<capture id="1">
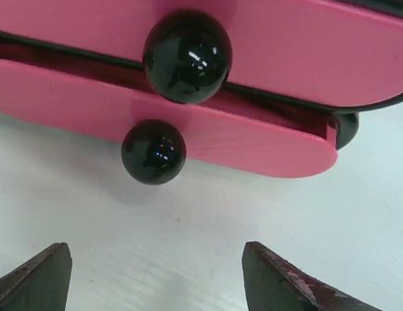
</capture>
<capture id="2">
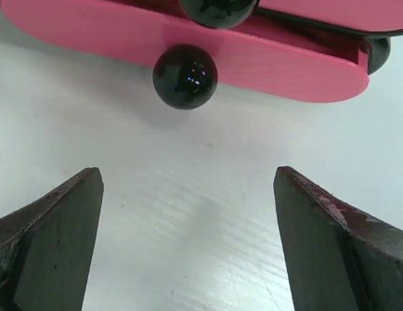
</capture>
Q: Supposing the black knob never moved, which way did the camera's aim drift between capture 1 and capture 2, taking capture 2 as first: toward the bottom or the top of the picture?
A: the top
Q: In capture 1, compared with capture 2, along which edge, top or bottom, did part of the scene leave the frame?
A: bottom
